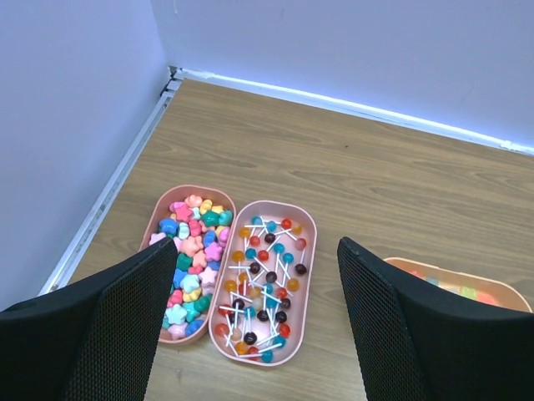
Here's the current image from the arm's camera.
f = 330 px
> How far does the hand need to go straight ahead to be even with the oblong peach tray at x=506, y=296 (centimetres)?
8.2 cm
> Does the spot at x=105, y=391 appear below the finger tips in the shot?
Yes
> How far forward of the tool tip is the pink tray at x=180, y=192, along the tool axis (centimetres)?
20.9 cm
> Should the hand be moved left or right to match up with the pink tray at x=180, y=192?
Left
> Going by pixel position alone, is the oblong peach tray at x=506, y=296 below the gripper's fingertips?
Yes
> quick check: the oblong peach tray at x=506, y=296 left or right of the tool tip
Right
